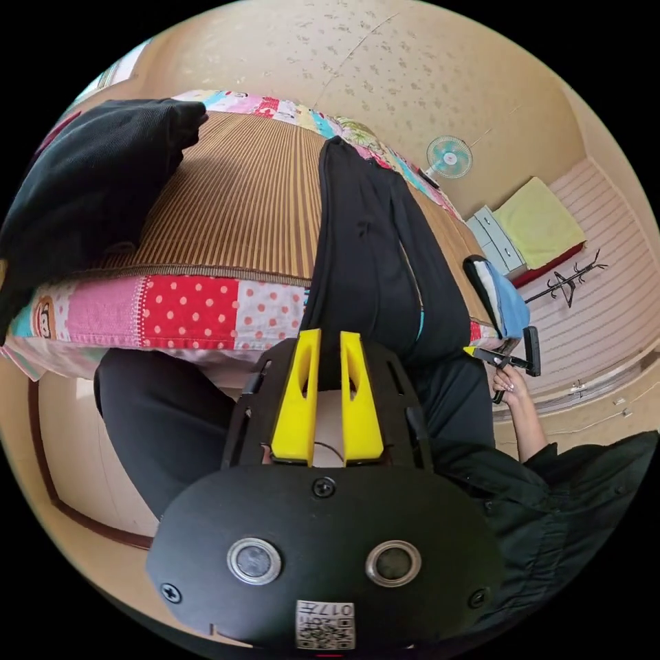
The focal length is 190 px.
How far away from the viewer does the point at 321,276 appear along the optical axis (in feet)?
1.07

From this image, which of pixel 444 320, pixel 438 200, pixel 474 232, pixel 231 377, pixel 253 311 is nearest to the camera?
pixel 253 311

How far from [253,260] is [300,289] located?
92 mm

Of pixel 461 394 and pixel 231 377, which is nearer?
pixel 231 377

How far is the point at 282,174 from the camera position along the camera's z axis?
1.330 ft

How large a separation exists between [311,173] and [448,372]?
2.642 ft

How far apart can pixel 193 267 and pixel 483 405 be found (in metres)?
0.85

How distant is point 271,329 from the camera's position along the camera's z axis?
0.29 m

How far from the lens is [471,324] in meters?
0.63

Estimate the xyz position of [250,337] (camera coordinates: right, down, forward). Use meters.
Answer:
(-0.126, 0.000, 0.282)

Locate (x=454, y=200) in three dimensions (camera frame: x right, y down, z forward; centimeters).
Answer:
(159.5, -178.2, 184.0)

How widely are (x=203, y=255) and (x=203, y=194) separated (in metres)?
0.18

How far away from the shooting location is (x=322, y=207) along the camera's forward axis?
0.41 metres

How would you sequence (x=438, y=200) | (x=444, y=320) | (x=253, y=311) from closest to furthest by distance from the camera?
(x=253, y=311) < (x=444, y=320) < (x=438, y=200)

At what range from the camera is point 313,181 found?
1.481ft

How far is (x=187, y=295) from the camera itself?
22.8 cm

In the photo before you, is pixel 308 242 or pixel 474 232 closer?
pixel 308 242

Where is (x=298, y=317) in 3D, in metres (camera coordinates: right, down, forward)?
(-0.056, -0.031, 0.311)

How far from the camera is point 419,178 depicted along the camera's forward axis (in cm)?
122.8

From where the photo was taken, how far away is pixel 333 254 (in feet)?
1.18

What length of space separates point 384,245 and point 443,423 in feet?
1.85

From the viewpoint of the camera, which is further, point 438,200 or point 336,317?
point 438,200

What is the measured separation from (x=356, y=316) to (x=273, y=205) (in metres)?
0.30
